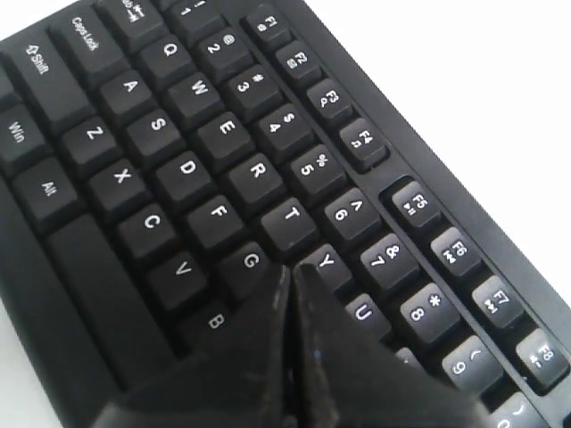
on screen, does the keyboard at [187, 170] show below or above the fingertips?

Above.

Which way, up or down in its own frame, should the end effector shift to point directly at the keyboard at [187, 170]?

Up.

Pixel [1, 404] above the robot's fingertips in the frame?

No.

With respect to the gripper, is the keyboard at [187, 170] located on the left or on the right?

Left.

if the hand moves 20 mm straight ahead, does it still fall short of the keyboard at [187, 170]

Yes.

